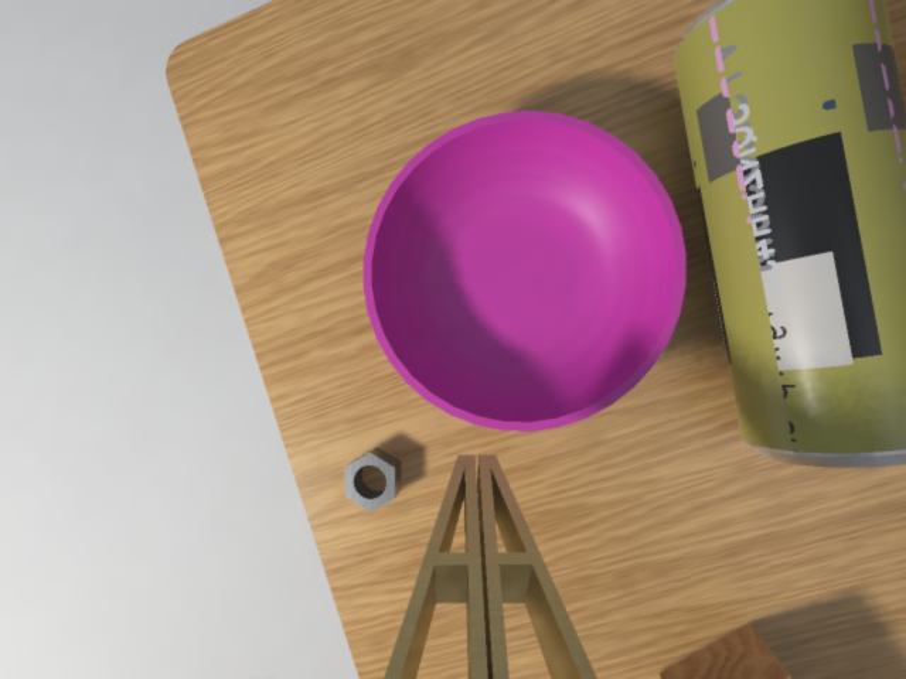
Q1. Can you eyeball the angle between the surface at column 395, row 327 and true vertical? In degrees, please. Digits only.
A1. 27

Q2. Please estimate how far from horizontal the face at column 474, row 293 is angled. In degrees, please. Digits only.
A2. 0

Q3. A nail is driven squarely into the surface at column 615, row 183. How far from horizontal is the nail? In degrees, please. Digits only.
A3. 32

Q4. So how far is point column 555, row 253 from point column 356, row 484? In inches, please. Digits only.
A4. 4

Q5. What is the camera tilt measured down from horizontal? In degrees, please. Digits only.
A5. 82

